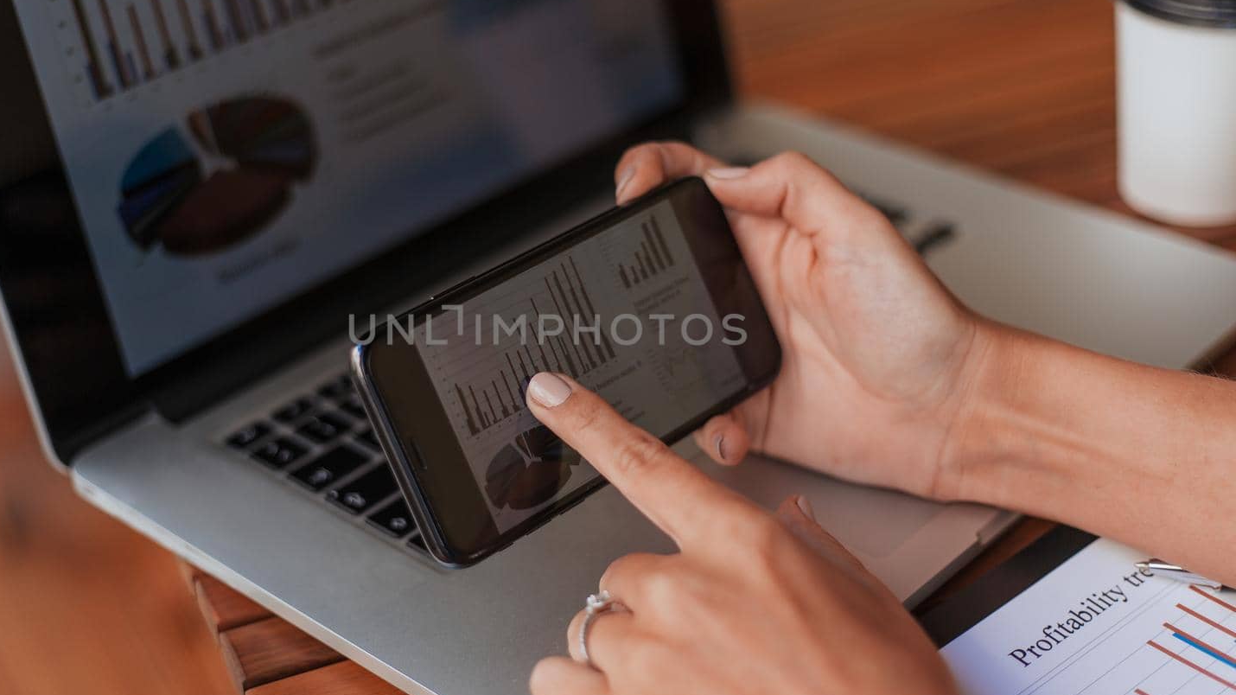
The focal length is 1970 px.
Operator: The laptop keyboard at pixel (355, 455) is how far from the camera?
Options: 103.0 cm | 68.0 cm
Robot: 68.0 cm
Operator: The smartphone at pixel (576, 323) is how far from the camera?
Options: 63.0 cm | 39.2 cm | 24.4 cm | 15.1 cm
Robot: 63.0 cm
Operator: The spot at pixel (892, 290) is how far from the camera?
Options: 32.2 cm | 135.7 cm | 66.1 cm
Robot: 66.1 cm
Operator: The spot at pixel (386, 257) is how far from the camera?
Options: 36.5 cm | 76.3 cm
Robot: 76.3 cm
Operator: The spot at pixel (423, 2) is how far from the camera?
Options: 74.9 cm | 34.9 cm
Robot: 74.9 cm
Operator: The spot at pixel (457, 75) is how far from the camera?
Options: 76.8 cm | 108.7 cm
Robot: 76.8 cm
